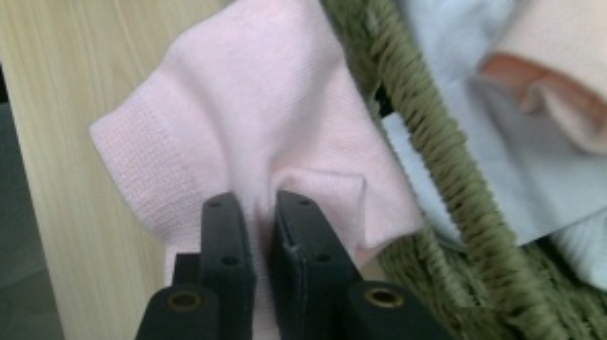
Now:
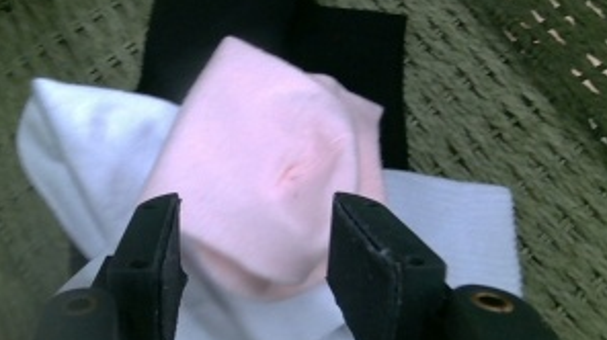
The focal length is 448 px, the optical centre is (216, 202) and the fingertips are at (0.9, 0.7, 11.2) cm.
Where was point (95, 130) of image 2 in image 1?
out of view
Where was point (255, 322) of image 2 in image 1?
[548, 179]
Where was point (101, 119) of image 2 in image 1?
out of view
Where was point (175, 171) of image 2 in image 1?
[540, 25]
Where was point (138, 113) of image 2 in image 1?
out of view
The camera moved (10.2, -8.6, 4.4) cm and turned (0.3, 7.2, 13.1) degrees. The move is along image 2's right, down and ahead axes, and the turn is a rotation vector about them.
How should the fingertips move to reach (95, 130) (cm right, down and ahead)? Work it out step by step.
Same point in image 1: out of view, so can't triangulate
Depth ≈ 17.8 cm
Right of the camera = (x - centre x) × depth / focal length = (95 - 216) × 17.8 / 448 = -4.8 cm
Down from the camera = (y - centre y) × depth / focal length = (130 - 202) × 17.8 / 448 = -2.9 cm
Offset = (right, down, depth) - fingertips = (-4.8, -2.9, 17.8) - (0.9, 0.7, 11.2) = (-5.7, -3.6, 6.6) cm
Between the fingers? no
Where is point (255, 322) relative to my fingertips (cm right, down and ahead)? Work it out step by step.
Same point in image 1: (548, 179)
Lens distortion: small
Corrected for the turn = (548, 179) rotated by (-0.3, -7.2, -13.1) degrees = (456, 120)
Shift in y = 120 - 322 = -202 px
Pixels from centre = 120 - 202 = -82 px
Depth = (focal length × move down - pixels from centre × move ahead) / shift = (448 × (-8.6) - (-82) × 4.4) / (-202) = (-3852.8 - (-360.8)) / (-202) = -3492 / (-202) = 17.3 cm
Right of the camera = (x - centre x) × depth / focal length = (255 - 216) × 17.3 / 448 = 1.5 cm
Down from the camera = (y - centre y) × depth / focal length = (322 - 202) × 17.3 / 448 = 4.6 cm
Offset = (right, down, depth) - fingertips = (1.5, 4.6, 17.3) - (0.9, 0.7, 11.2) = (0.6, 3.9, 6.1) cm
Between the fingers? no
